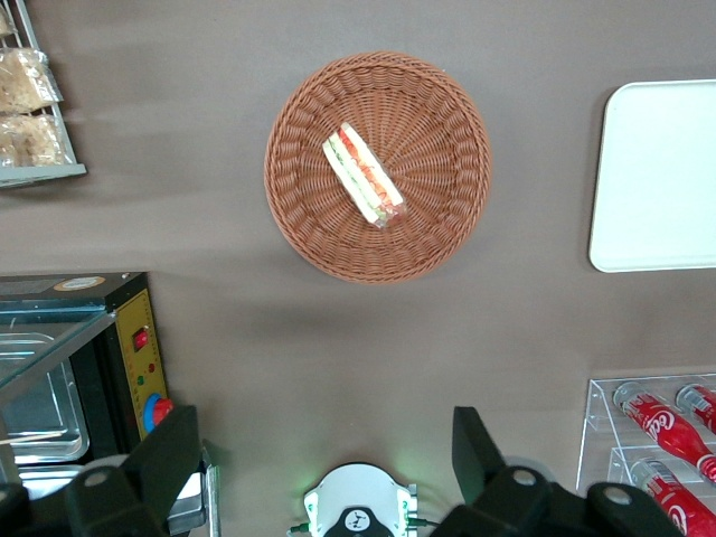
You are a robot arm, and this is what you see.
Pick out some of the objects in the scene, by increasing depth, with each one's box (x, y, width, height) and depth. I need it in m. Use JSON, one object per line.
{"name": "packaged bread", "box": [0, 48, 60, 66], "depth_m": 0.519}
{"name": "wrapped sandwich", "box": [322, 123, 83, 105], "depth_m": 0.523}
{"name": "packaged bread", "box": [0, 114, 69, 53], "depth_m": 0.530}
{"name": "gray wire rack", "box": [0, 0, 86, 189], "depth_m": 0.540}
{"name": "metal tray", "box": [2, 362, 88, 103], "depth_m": 0.557}
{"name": "red cola bottle", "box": [631, 459, 85, 78], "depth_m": 0.558}
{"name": "round wicker basket", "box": [265, 51, 226, 233], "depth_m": 0.588}
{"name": "red cola bottle", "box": [613, 381, 103, 102], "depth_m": 0.604}
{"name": "white rectangular tray", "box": [590, 81, 126, 191], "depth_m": 0.628}
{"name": "clear plastic bin", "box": [576, 374, 140, 137], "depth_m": 0.743}

